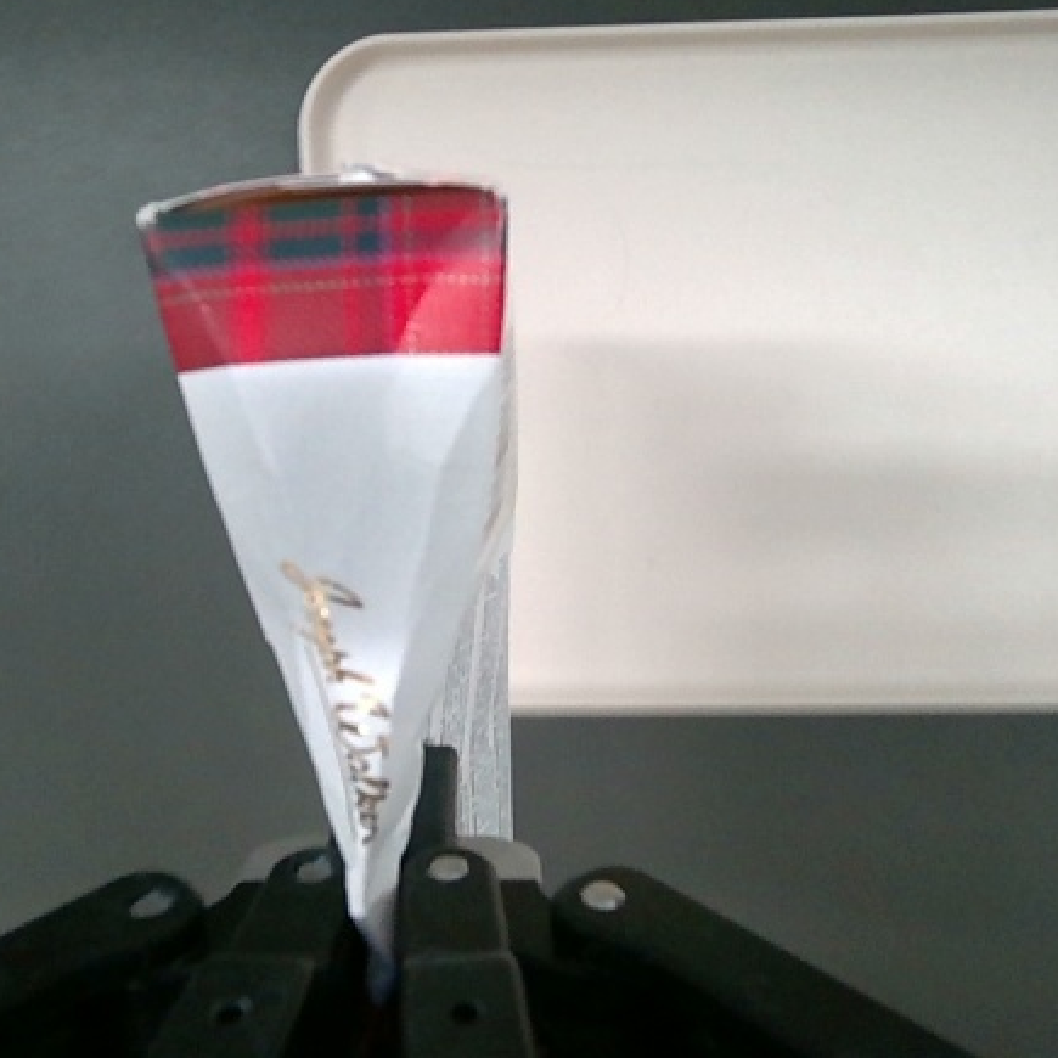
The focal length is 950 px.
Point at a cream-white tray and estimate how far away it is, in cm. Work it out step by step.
Pixel: (850, 353)
Edges: (768, 22), (774, 710)
Size in the image = sqrt((774 - 768)**2 + (710 - 22)**2) = 688 px
Physical size ~ 26.7 cm
Depth = focal length * physical size / size in the image = 950 * 26.7 / 688 = 36.9 cm
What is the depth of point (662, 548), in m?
0.380
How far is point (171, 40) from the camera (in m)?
0.358
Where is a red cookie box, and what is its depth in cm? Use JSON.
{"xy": [351, 524], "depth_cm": 12.1}
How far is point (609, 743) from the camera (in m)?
0.400
